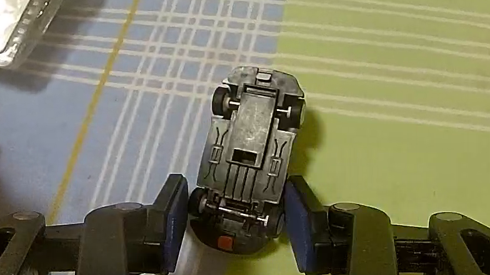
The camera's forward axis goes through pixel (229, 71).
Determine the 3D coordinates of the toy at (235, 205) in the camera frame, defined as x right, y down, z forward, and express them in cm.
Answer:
(0.0, 3.9, 13.8)
